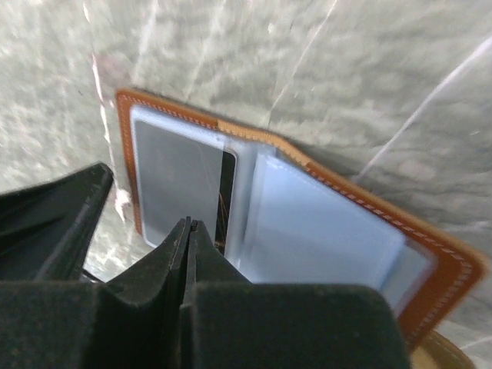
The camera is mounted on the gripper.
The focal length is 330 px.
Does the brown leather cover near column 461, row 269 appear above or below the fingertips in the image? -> below
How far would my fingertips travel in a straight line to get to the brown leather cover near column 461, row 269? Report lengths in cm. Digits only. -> 10.0
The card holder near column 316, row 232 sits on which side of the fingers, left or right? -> right
